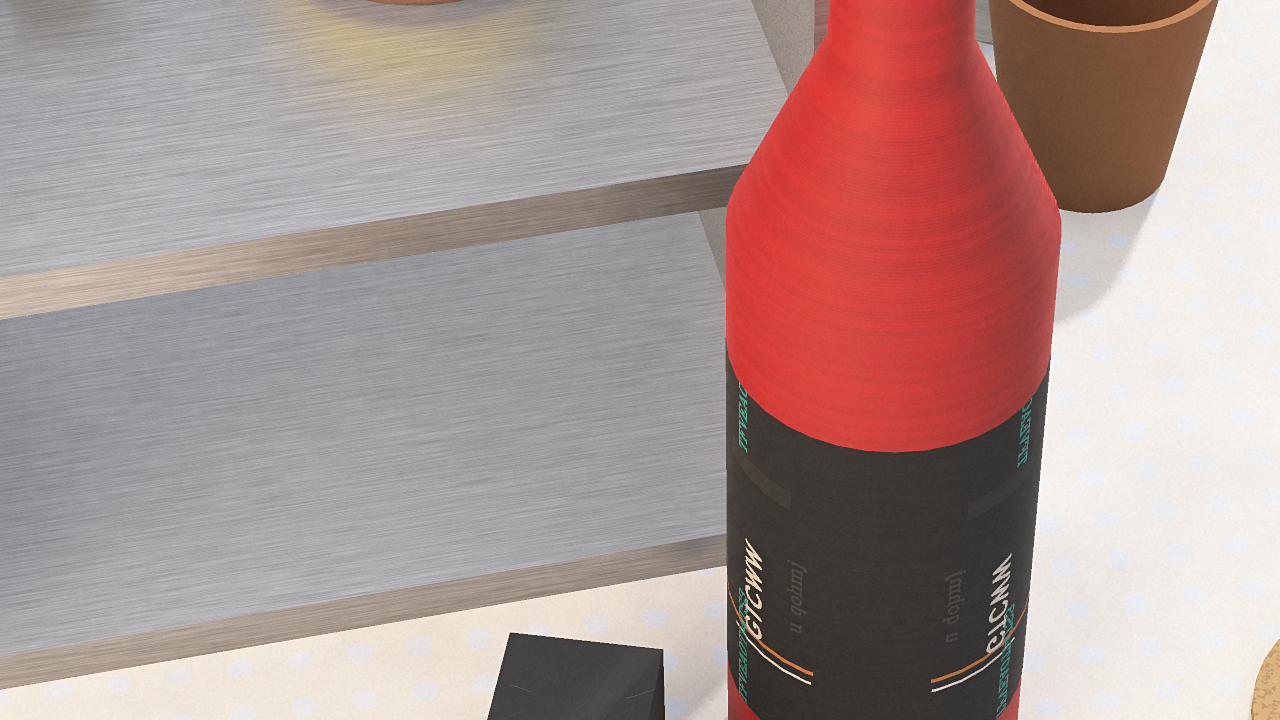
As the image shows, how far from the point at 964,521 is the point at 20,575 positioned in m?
0.287

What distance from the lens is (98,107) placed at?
829 mm

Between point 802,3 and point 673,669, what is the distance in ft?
0.643

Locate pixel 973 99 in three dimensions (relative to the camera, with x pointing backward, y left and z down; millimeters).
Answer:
(-691, -72, -56)

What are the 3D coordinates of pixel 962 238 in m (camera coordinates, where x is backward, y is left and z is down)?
(-0.697, -0.070, -0.026)

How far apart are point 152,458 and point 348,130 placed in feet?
0.495

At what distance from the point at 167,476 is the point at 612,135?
0.187 m

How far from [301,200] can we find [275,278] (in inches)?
7.15

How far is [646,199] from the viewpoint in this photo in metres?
0.808

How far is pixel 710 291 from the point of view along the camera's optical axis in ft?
3.186

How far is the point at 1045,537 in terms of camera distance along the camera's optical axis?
91.2cm

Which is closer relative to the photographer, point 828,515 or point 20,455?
point 828,515

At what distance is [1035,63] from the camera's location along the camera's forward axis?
97.2 cm

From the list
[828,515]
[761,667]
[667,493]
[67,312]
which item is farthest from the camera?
[67,312]

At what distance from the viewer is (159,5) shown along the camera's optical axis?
860mm

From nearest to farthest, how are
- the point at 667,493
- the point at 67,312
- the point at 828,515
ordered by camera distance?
the point at 828,515
the point at 667,493
the point at 67,312

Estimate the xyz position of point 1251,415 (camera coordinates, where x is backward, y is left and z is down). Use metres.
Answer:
(-0.946, -0.180, 0.016)

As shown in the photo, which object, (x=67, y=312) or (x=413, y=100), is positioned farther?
(x=67, y=312)

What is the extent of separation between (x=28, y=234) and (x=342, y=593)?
149 millimetres

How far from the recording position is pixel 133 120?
0.825 meters

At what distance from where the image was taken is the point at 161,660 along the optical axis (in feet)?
2.904

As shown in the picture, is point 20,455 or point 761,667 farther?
point 20,455

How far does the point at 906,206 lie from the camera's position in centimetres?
69.2
